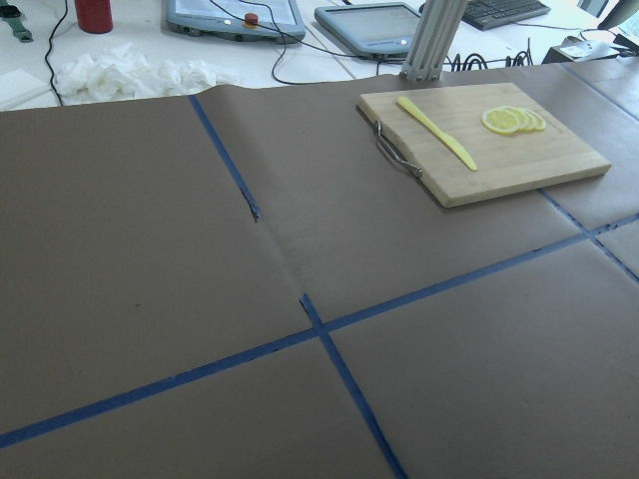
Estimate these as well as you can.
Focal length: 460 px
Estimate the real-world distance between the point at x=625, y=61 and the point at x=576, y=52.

115 mm

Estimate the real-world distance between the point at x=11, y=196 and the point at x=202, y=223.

189 mm

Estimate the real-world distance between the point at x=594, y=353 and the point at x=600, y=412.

67 mm

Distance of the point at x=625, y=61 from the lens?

1092 mm

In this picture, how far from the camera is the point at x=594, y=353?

472 mm

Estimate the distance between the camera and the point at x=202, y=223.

490 mm

